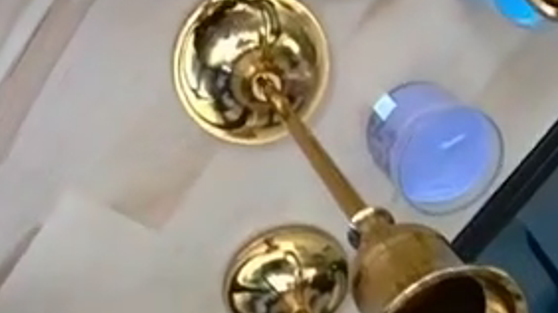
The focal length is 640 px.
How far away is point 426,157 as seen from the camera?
279mm

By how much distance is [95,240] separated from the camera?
0.30m

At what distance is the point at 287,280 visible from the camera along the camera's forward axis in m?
0.33

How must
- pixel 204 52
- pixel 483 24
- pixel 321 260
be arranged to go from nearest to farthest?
pixel 204 52 < pixel 483 24 < pixel 321 260

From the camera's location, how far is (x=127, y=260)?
31.1cm

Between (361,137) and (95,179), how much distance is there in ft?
0.41

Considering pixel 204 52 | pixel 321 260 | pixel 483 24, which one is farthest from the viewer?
pixel 321 260

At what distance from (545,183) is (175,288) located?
211 millimetres

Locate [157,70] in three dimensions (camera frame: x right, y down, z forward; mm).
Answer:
(-50, -35, 280)

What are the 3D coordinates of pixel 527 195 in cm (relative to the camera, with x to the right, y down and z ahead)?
(14.1, 2.1, 35.1)

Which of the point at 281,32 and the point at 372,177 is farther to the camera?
the point at 372,177

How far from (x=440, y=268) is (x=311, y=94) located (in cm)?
18.7

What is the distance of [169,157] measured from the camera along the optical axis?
0.30 meters

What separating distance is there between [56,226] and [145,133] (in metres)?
0.06

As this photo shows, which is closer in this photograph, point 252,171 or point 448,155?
point 448,155

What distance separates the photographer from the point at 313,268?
0.33 meters

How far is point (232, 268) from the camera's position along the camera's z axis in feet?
1.06

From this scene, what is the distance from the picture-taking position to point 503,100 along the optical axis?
0.32 m

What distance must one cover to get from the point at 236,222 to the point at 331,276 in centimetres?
6.0

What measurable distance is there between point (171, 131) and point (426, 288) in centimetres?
19.2

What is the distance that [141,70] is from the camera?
0.915ft

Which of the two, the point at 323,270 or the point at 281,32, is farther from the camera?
the point at 323,270

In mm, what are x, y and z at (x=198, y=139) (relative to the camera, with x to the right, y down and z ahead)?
(-35, -7, 296)
